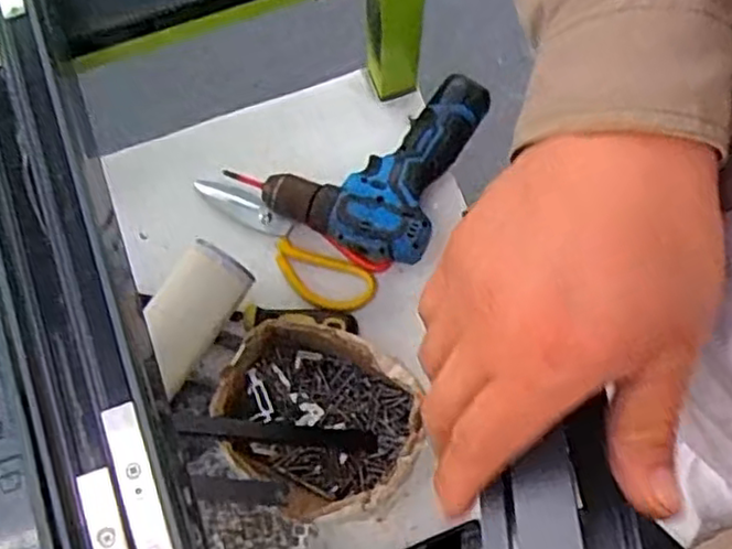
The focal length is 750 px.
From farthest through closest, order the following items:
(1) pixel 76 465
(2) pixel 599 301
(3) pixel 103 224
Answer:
(3) pixel 103 224, (1) pixel 76 465, (2) pixel 599 301

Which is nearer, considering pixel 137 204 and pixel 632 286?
pixel 632 286

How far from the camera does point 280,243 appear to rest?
711 mm

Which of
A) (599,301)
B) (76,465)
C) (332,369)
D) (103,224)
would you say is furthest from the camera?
(332,369)

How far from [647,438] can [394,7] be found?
0.465 m

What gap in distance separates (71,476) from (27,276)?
0.121 m

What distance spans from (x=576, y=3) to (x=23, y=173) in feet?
1.127

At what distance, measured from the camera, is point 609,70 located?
24.5cm

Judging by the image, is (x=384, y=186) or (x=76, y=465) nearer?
(x=76, y=465)

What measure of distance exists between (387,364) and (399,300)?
10.4 centimetres

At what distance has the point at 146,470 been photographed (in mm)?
408

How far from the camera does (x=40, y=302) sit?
0.436 m

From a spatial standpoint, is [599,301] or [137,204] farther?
[137,204]

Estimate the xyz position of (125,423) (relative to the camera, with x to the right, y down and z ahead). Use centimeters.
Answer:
(-13.2, 8.2, 40.9)

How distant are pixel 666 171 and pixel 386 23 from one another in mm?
450

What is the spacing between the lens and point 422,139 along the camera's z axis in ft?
2.299

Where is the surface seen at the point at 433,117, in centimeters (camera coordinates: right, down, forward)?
(6.4, -14.9, 71.0)

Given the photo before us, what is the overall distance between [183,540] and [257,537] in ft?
0.817

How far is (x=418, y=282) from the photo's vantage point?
721mm

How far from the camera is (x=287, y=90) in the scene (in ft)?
2.465

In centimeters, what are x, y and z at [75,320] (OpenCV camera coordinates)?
(-16.8, 2.6, 43.2)

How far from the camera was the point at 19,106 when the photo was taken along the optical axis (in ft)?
1.522

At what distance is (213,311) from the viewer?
2.117 feet
